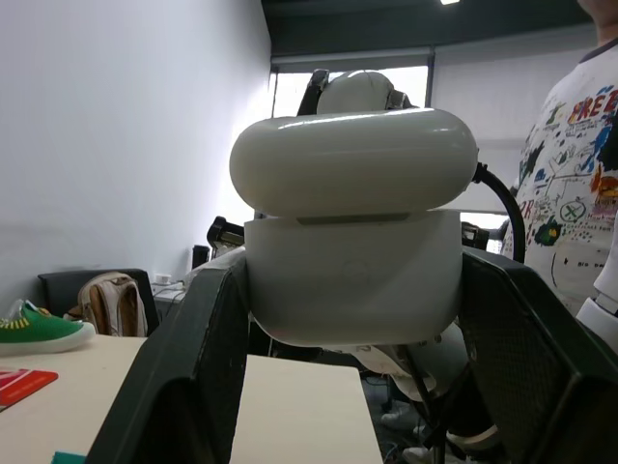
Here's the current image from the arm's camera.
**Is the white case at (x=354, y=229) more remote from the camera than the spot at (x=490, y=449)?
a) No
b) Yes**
a)

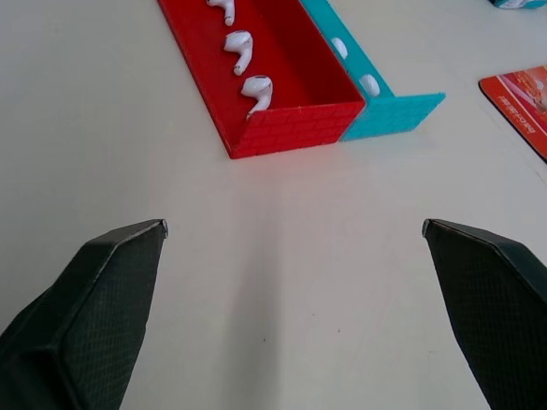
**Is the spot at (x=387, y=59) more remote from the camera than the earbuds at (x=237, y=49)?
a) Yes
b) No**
a)

